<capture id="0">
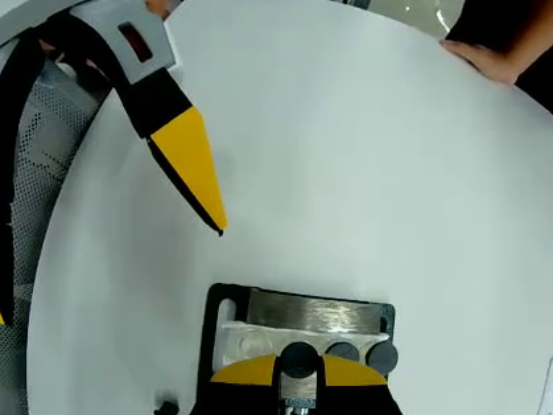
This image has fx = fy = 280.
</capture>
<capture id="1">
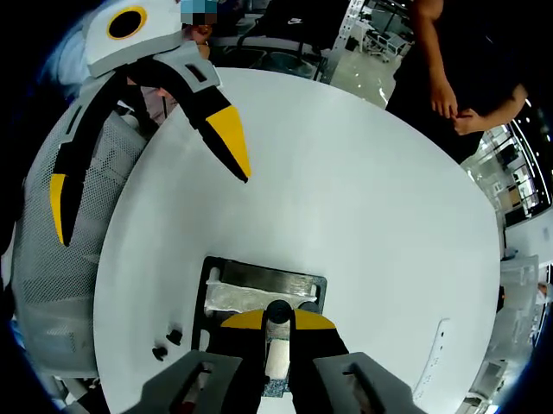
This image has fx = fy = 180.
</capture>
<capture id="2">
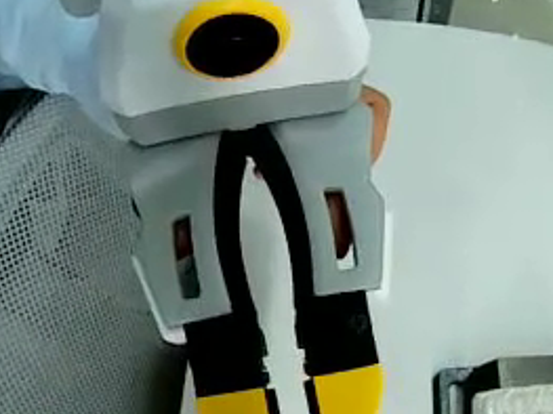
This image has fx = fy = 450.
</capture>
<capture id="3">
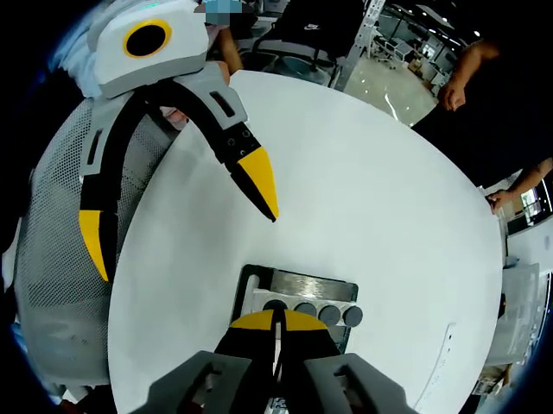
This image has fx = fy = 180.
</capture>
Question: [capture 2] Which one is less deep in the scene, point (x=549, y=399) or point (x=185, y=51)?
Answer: That's point (x=185, y=51).

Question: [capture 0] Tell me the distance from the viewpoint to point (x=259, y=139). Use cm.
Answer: Somewhere near 23.2 cm.

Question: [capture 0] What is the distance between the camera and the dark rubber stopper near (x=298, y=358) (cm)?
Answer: The depth is 11.3 cm.

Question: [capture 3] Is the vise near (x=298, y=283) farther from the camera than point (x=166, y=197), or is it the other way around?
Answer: I'd go with point (x=166, y=197).

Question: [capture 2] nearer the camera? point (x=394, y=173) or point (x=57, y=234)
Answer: Point (x=57, y=234), I think.

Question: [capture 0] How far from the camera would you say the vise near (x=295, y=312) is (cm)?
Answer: Maybe 14.7 cm.

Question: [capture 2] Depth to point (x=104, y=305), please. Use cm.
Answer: I'd estimate 29.1 cm.

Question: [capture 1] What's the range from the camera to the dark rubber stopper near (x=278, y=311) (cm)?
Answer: It's roughly 11.8 cm from the lens.

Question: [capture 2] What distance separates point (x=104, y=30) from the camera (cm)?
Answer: That's 9.7 cm.

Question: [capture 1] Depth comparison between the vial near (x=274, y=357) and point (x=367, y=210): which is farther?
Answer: point (x=367, y=210)

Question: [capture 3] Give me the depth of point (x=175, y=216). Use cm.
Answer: Its depth is about 20.0 cm.

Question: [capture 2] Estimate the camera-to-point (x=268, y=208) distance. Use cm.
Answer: Around 35.2 cm.

